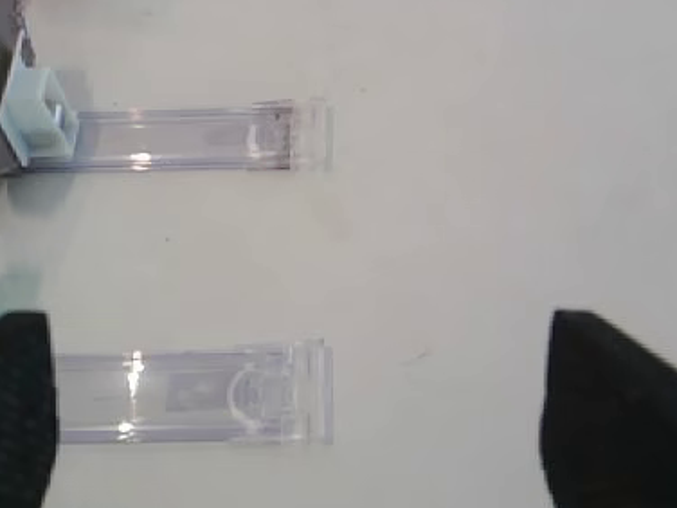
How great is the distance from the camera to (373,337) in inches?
13.94

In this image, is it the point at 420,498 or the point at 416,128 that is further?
the point at 416,128

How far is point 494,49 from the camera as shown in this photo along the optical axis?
433mm

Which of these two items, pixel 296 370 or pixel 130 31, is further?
pixel 130 31

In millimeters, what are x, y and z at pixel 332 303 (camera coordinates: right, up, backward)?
(-3, -20, -362)

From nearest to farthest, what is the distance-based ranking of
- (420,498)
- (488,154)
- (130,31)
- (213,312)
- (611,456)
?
(611,456), (420,498), (213,312), (488,154), (130,31)

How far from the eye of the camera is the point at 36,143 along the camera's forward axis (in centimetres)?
39.0

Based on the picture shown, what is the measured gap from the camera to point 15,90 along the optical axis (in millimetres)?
368

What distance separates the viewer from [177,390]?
34.5 centimetres

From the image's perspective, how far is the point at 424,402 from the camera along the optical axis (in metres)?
0.340

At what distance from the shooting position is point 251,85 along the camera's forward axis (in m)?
0.427

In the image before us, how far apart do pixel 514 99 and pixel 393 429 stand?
172 millimetres

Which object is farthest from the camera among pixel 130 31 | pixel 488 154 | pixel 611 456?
pixel 130 31

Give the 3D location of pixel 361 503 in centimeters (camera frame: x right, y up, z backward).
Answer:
(0.8, -8.8, -32.1)

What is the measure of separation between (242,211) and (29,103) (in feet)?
0.336

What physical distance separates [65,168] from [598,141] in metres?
0.244

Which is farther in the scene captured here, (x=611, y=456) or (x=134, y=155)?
(x=134, y=155)

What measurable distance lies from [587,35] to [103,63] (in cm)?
24.3

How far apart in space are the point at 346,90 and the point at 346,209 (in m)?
0.070

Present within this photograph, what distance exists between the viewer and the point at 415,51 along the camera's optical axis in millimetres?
434

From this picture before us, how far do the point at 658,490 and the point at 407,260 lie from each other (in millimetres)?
281

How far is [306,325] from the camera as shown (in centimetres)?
35.8

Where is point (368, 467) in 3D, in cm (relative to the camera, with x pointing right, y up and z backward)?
(1.1, -7.7, -32.8)
